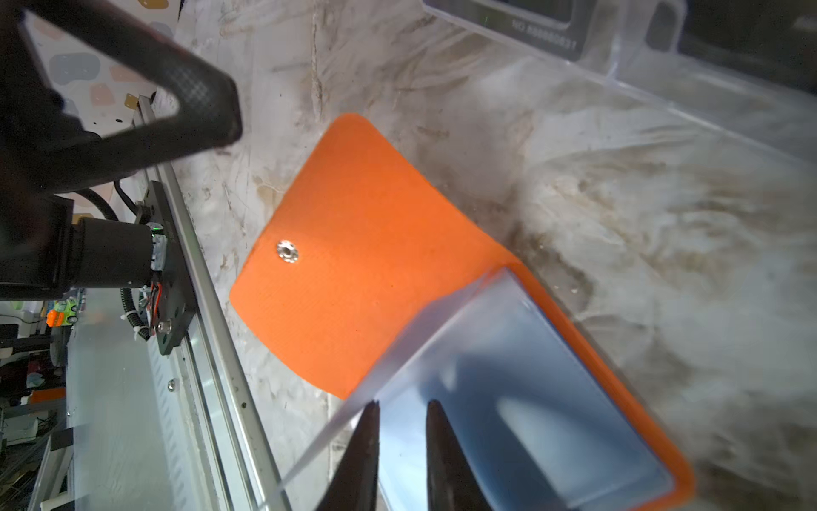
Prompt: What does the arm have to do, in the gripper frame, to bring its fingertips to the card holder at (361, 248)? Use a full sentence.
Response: In the gripper's own frame, the offset from the fingertips to the card holder at (361, 248) is 1.3 centimeters left, 4.4 centimeters up and 2.9 centimeters forward.

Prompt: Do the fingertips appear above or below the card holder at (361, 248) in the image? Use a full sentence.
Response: In the image, the fingertips are below the card holder at (361, 248).

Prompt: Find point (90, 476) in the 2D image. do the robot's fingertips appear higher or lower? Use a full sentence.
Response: In the 2D image, the robot's fingertips appear higher than point (90, 476).

